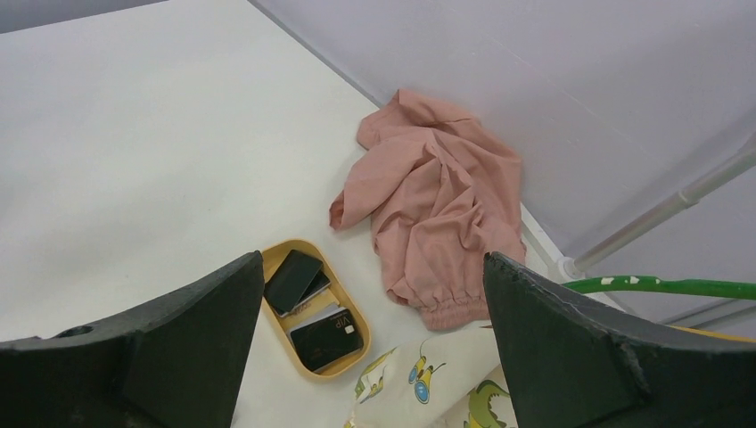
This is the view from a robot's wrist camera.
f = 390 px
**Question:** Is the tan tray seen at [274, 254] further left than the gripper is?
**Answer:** yes

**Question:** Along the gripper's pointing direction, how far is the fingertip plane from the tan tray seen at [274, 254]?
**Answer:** 21.4 centimeters

